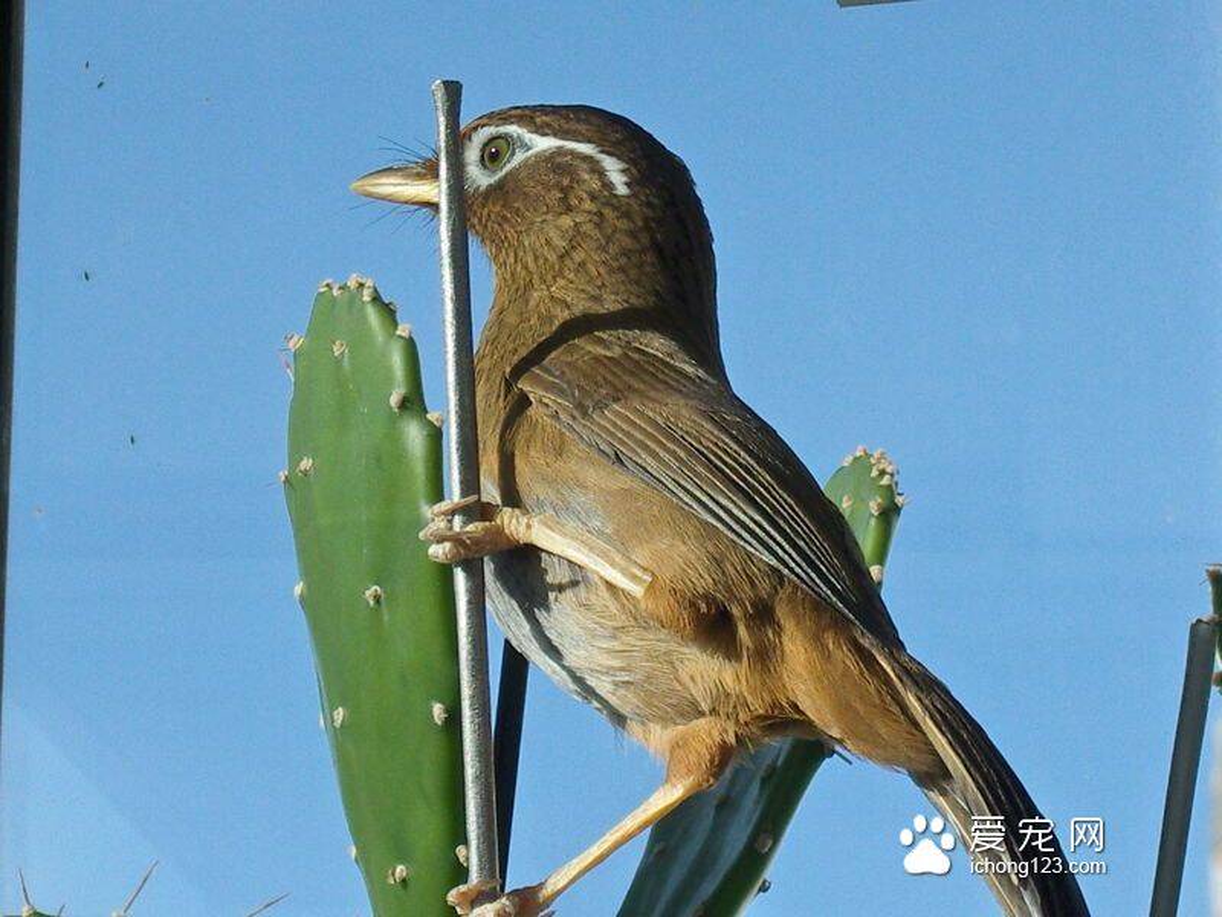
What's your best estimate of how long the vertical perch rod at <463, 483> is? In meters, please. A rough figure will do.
around 0.14 meters
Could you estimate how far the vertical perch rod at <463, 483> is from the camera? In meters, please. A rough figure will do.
Around 0.39 meters.
